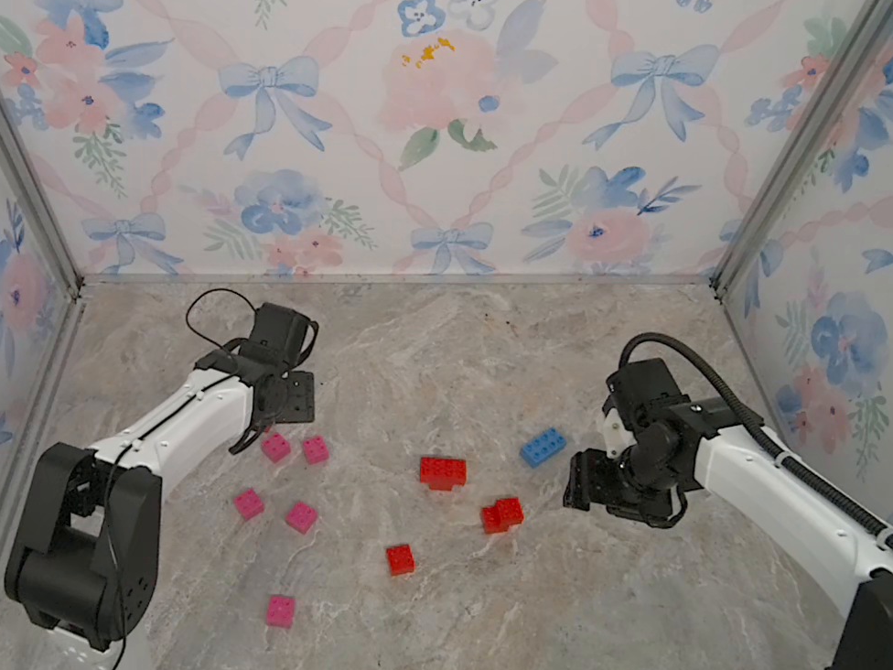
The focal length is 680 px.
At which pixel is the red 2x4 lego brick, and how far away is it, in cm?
(436, 473), 95.1 cm
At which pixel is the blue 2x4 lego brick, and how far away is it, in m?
(543, 448), 0.993 m
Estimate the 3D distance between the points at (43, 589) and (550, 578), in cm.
63.7
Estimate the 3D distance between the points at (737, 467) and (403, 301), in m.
0.704
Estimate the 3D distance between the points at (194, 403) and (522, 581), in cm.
52.7
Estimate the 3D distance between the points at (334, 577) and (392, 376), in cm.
33.9
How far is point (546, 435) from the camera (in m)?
1.012
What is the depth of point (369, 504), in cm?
95.9
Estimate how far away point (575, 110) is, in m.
1.013
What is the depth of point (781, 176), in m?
1.065
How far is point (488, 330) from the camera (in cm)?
116.5
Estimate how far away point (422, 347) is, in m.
1.140
